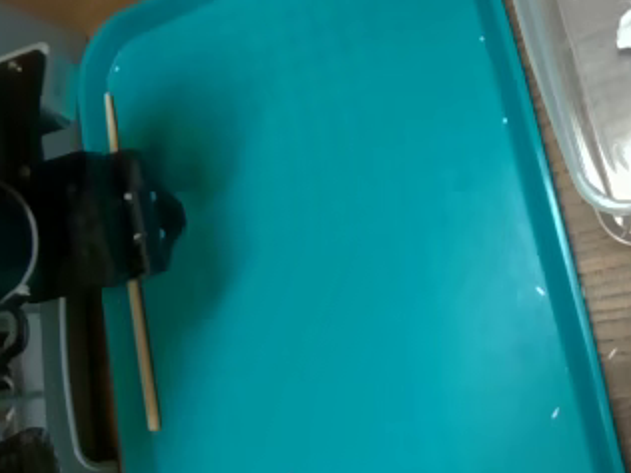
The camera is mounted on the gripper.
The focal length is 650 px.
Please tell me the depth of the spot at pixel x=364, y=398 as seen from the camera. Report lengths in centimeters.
37.7

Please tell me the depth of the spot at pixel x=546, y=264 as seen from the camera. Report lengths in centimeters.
33.6

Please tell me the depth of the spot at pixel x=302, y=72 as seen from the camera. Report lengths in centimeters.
41.6

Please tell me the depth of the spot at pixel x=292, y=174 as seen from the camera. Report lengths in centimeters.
41.2

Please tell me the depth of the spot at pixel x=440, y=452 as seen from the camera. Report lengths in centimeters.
35.4

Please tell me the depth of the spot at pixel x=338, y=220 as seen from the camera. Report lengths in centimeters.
39.5

